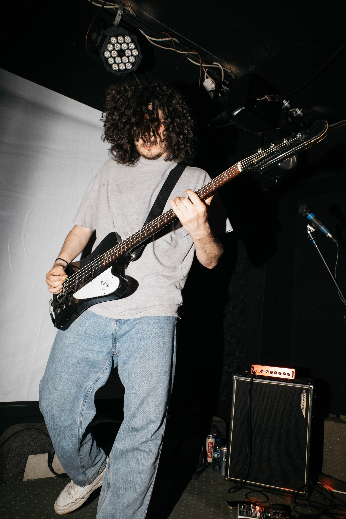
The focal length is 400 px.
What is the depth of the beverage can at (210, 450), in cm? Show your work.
Opposite edges: (211, 434), (209, 462)
Actual span ≈ 19.5 cm
Span in pixels = √((211 − 209)² + (462 − 434)²) = 28 px
Distance = focal length × actual span ÷ span in pixels = 400 × 19.5 ÷ 28 = 278.6 cm
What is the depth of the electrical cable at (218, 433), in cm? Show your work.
Opposite edges: (211, 422), (223, 440)
Actual span ≈ 15.2 cm
Span in pixels = √((223 − 211)² + (440 − 422)²) = 22 px
Distance = focal length × actual span ÷ span in pixels = 400 × 15.2 ÷ 22 = 276.4 cm
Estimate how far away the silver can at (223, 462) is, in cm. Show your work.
Opposite edges: (224, 445), (222, 475)
Actual span ≈ 19.0 cm
Span in pixels = √((224 − 222)² + (475 − 445)²) = 30 px
Distance = focal length × actual span ÷ span in pixels = 400 × 19.0 ÷ 30 = 253.3 cm
